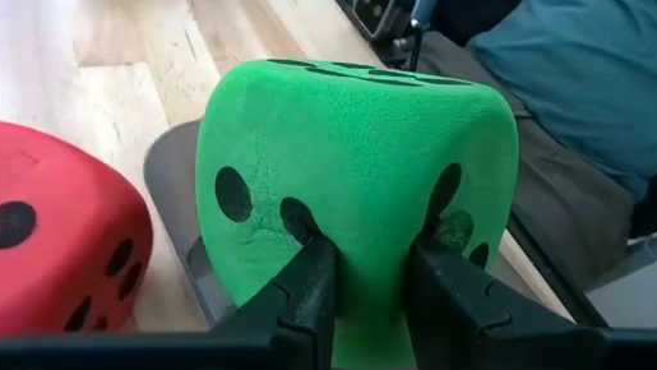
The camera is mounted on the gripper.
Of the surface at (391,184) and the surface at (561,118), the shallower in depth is the surface at (391,184).
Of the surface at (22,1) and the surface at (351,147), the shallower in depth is the surface at (351,147).
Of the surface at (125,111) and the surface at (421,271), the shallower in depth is the surface at (421,271).
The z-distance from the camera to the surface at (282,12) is 37.2 centimetres.
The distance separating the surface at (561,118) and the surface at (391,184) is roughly 62.5 centimetres.
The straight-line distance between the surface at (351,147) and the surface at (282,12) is 32.6 centimetres.
